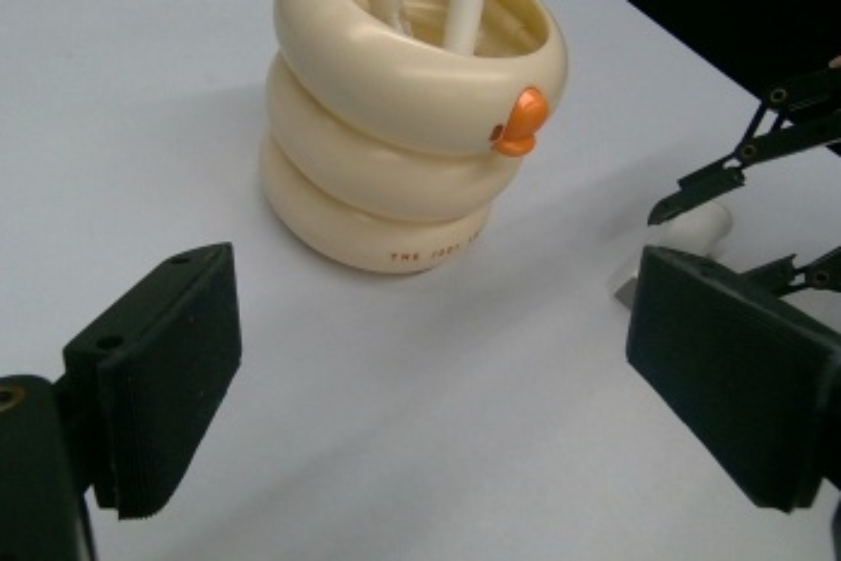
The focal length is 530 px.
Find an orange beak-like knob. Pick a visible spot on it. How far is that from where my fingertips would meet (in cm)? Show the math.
Where the fingertips would meet: at (447, 280), depth ≈ 11.2 cm
Orange beak-like knob: at (513, 136), depth ≈ 16.2 cm
Ahead = object depth − fingertip depth = 16.2 − 11.2 = 5.0 cm
Right of the fingertips ≈ 2.5 cm
Down from the fingertips ≈ -4.3 cm
Distance = √(ahead² + right² + down²) = √(5.0² + 2.5² + (-4.3)²) = 7.1 cm
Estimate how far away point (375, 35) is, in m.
0.147
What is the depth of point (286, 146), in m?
0.185
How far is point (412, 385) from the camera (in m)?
0.195
